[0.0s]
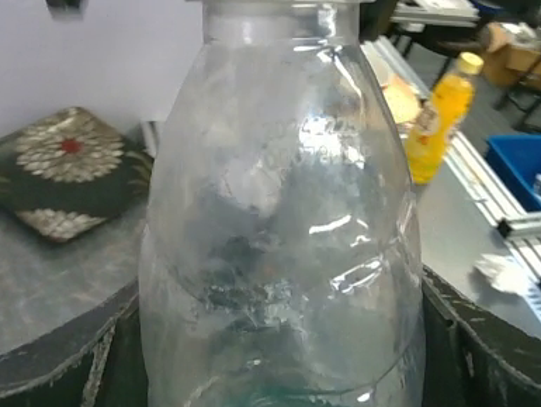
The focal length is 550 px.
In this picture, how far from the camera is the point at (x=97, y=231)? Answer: 68.7 centimetres.
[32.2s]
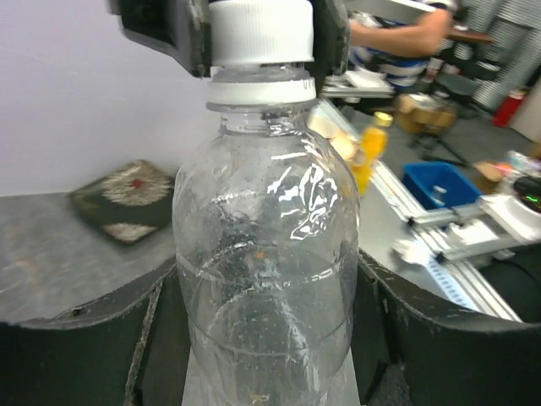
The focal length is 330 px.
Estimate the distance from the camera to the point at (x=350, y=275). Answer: 10.2 centimetres.
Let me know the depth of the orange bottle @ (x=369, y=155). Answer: 77.7 centimetres.
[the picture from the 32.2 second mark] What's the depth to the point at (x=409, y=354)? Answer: 6.8 centimetres.
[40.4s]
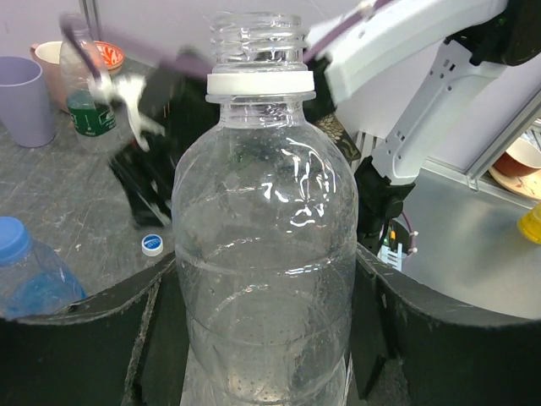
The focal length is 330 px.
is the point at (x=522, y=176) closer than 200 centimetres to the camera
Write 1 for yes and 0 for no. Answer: 1
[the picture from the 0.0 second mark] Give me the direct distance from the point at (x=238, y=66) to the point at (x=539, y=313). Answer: 78.2 centimetres.
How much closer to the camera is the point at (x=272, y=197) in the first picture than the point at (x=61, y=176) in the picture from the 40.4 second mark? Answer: 46.2 centimetres.
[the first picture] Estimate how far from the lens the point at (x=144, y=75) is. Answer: 79.6 centimetres.
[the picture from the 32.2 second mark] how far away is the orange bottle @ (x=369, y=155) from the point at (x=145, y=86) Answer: 51.1 centimetres.
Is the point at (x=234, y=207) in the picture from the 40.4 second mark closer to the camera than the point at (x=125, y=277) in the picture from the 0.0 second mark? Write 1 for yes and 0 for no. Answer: 1
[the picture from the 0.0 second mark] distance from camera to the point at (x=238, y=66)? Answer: 8.9 centimetres.
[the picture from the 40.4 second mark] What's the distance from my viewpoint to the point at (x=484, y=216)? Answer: 72.0 centimetres.
